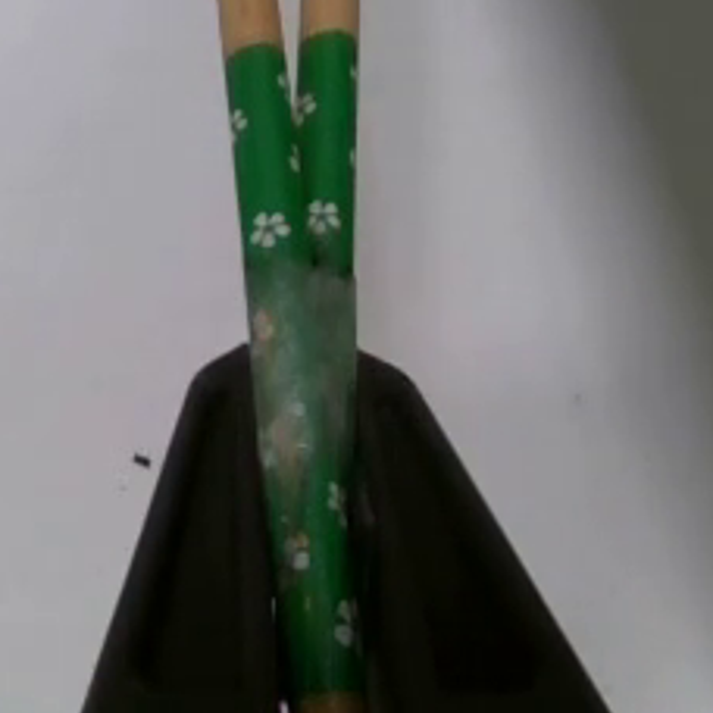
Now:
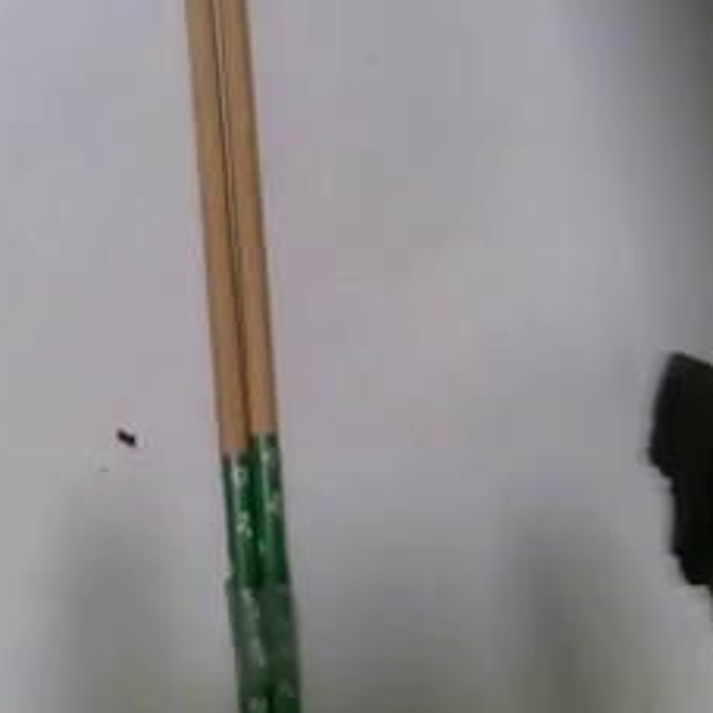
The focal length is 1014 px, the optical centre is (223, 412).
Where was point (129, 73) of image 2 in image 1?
[137, 152]
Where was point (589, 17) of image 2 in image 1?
[531, 91]
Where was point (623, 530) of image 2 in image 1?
[581, 531]
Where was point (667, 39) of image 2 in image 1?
[600, 107]
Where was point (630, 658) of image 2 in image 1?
[592, 644]
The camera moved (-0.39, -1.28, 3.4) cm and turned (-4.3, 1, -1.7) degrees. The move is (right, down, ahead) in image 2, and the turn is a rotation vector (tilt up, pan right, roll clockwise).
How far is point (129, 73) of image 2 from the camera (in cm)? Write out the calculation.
Match in image 1: (137, 152)
Lens distortion: small
Without the rotation = (137, 152) rotated by (4.3, -1, 1.7) degrees = (126, 66)
Parallax in y = 66 - 73 = -7 px, too small to triangulate
Estimated depth ≈ 23.9 cm
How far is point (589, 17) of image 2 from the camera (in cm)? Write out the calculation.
Match in image 1: (531, 91)
Lens distortion: small
Without the rotation = (531, 91) rotated by (4.3, -1, 1.7) degrees = (530, 16)
Parallax in x = 530 - 589 = -59 px
Pixels from centre = 530 - 223 = 307 px
Depth = (focal length · move right - pixels from centre · move ahead) / parallax = (1014 · (-0.39) - 307 · 3.4) / (-59) = (-395.46 - 1043.8) / (-59) = -1439.26 / (-59) = 24.4 cm
